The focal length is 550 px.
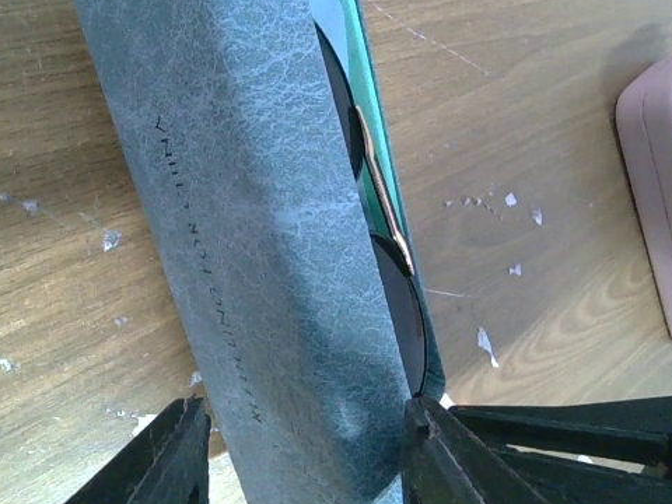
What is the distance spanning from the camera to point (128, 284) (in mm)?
149

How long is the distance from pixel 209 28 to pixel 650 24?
310mm

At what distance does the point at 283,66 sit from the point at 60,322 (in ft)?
0.32

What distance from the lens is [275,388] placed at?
0.11 m

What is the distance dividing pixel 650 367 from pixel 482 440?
20.2 centimetres

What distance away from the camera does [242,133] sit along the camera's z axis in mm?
81

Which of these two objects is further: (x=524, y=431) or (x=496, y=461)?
(x=524, y=431)

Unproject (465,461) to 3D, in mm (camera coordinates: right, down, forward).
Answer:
(16, 26, 71)

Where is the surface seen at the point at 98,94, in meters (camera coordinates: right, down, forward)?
(-0.063, -0.042, 0.140)

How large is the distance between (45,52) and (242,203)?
83 mm

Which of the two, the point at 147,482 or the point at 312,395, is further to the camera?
the point at 312,395

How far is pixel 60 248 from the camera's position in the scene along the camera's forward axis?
0.14 metres

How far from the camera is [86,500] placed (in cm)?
6.0

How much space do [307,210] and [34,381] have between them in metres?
0.10

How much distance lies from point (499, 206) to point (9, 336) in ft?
0.62

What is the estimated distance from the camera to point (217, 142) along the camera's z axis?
0.09 metres

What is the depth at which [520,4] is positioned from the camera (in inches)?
9.44

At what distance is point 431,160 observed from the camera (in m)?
0.21

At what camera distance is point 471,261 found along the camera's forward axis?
0.758 ft

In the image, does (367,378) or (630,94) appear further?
(630,94)

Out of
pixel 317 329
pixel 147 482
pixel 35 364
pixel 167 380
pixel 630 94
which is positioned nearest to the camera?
pixel 147 482

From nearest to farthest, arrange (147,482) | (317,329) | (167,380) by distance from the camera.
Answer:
(147,482) < (317,329) < (167,380)

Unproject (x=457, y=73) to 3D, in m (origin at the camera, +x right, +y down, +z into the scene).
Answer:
(0.048, -0.071, 0.219)
